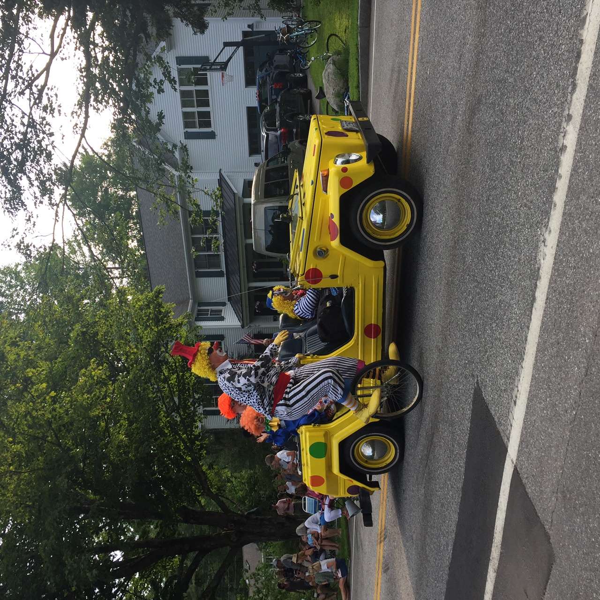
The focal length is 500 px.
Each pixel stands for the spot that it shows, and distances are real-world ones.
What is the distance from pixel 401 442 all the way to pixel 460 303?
2.93 meters

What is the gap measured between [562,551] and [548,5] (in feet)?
12.2

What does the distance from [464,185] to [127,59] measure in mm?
8350

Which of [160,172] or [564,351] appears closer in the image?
[564,351]

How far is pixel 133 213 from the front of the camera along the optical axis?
32.1 m

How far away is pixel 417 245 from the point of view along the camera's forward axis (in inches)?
261

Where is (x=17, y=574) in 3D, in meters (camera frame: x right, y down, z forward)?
(-4.91, 4.78, 8.62)

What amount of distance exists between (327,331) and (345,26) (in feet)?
35.6

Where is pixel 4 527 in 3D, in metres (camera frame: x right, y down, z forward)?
(-5.54, 4.26, 9.30)

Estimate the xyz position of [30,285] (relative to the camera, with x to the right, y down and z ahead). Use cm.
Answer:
(-936, -51, 1720)

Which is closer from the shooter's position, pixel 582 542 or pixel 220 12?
pixel 582 542

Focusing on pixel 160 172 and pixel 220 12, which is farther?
pixel 220 12

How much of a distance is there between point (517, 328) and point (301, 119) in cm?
1548

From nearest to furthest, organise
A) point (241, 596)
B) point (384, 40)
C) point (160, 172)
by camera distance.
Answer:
point (384, 40)
point (160, 172)
point (241, 596)

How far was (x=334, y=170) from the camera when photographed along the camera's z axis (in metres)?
6.34

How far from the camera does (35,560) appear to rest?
8977 millimetres

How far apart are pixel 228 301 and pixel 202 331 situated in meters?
2.16

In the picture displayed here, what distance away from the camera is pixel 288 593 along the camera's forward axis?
13094mm

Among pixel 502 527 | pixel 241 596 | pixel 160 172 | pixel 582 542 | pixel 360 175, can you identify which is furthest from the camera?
pixel 241 596

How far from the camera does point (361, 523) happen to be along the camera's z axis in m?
11.6

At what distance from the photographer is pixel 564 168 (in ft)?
10.9

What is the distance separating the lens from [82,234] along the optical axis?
10156 mm

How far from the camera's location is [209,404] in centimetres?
1470
